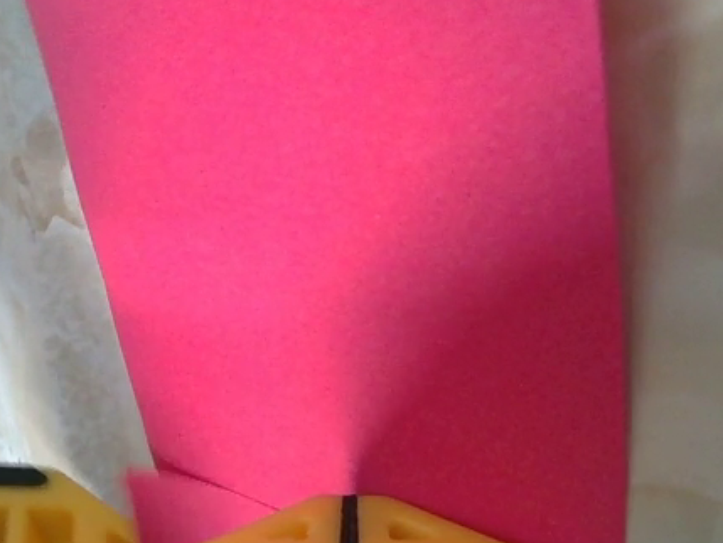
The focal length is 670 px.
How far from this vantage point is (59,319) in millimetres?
175

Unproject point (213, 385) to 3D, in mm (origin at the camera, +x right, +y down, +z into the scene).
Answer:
(-27, 20, 118)

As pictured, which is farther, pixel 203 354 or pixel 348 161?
pixel 203 354

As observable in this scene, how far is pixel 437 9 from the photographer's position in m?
0.071

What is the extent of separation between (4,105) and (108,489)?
0.346ft

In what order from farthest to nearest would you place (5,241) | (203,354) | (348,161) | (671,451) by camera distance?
(5,241) > (203,354) > (348,161) > (671,451)

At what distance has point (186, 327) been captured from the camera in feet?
0.396

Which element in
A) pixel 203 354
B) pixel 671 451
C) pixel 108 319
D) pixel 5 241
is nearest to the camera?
pixel 671 451

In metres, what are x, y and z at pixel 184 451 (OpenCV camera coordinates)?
(-0.035, 0.036, 0.131)

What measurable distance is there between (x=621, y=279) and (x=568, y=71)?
2.0 cm

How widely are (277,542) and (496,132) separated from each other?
0.169ft

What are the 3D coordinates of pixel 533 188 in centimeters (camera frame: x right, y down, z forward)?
(1.7, -0.8, 6.8)

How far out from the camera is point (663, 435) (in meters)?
0.061

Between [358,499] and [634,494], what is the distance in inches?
1.41

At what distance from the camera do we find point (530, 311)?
0.233 ft

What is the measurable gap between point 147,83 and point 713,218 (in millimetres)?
92

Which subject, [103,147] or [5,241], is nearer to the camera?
[103,147]

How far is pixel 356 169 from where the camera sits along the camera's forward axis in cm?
8.4

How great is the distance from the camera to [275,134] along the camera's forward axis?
0.093 meters

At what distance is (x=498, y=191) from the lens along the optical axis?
0.232ft

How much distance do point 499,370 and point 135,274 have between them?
8.2 cm

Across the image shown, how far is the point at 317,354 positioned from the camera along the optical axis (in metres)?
0.097
